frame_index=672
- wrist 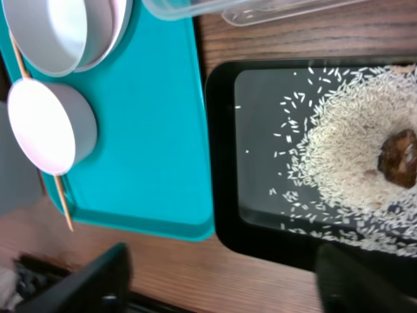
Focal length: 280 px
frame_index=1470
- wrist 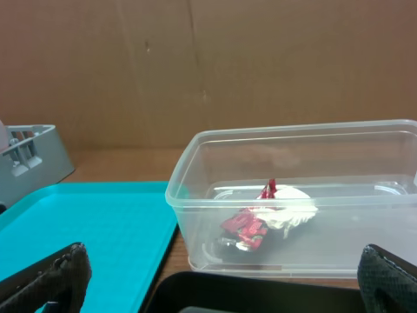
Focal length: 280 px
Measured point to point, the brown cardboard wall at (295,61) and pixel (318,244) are 15 inches apart.
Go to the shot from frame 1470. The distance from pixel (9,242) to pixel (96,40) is 16 inches.
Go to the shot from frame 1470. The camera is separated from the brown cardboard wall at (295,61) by 21 inches.
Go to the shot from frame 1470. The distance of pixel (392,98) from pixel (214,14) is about 15 inches.
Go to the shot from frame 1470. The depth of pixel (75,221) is 18 inches.
